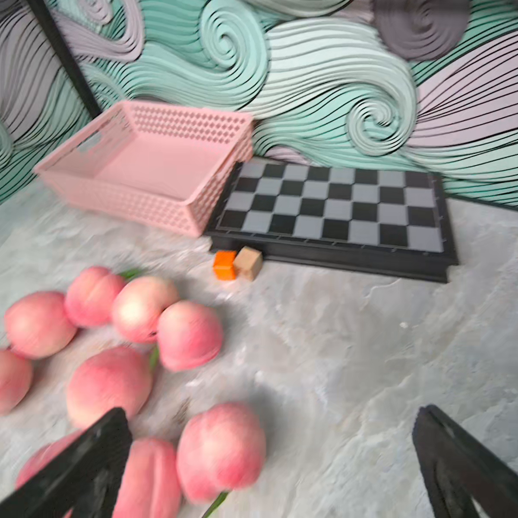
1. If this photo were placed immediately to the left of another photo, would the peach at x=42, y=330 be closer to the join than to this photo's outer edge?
No.
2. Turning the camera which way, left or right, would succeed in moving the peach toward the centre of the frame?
Left.
